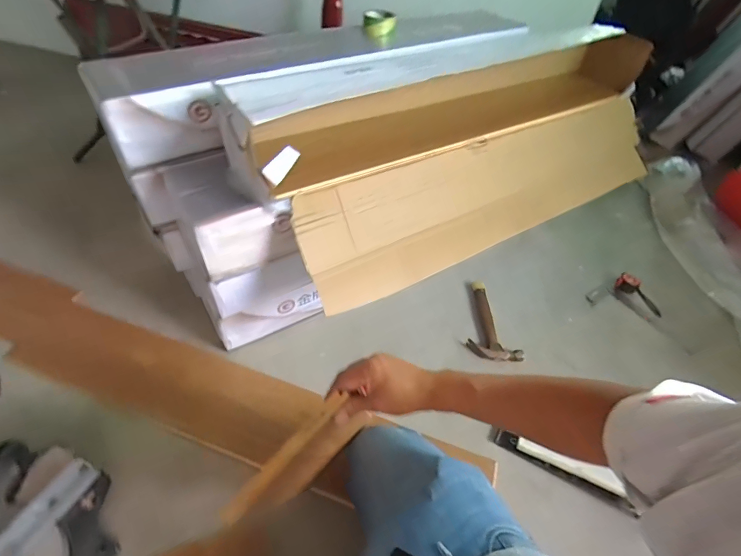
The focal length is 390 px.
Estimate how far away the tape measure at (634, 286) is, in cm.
126.8
